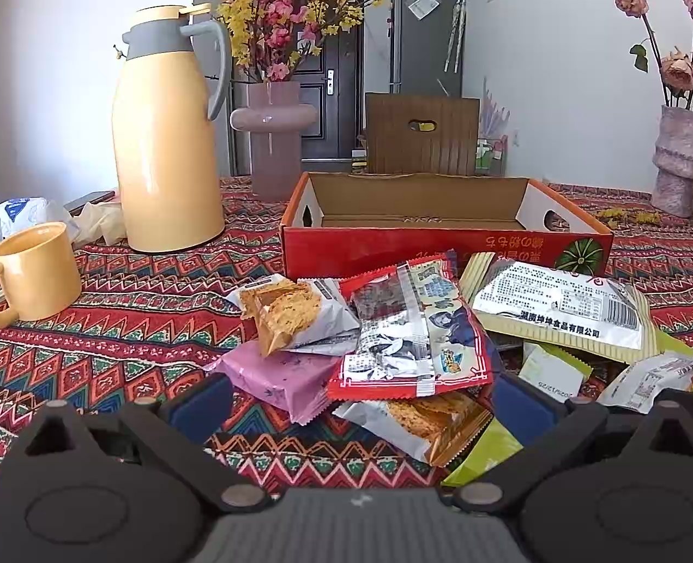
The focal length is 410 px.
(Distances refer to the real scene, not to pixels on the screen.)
Question: Straight-line distance, pixel (60, 324) to pixel (631, 228)? Use a full sentence.
Answer: The segment joining pixel (60, 324) and pixel (631, 228) has a length of 81.1 centimeters.

Question: In this picture, how far from the camera is pixel (564, 87)? Tell me briefly.
Answer: Pixel (564, 87) is at a depth of 138.9 centimeters.

Question: From this vantage point, how far off is pixel (251, 276)? Tell me briefly.
Answer: From the lens, pixel (251, 276) is about 42.2 centimeters away.

Question: Can you estimate how far pixel (185, 19) is from pixel (251, 276)? Use a full sentence.
Answer: The actual distance between pixel (251, 276) and pixel (185, 19) is close to 33.4 centimeters.

Question: What's the length of the vector from pixel (564, 87) to pixel (420, 157)? Tell me briefly.
Answer: Going straight from pixel (564, 87) to pixel (420, 157) covers 76.1 centimeters.

Question: how much behind pixel (185, 19) is pixel (420, 157)
Use a full sentence.
Answer: Along the depth axis, pixel (420, 157) lies beyond pixel (185, 19) by 94.4 centimeters.

Question: What's the camera depth reading for pixel (436, 46)? Tell me briefly.
Answer: By my estimate, pixel (436, 46) is 278.6 centimeters from the camera.

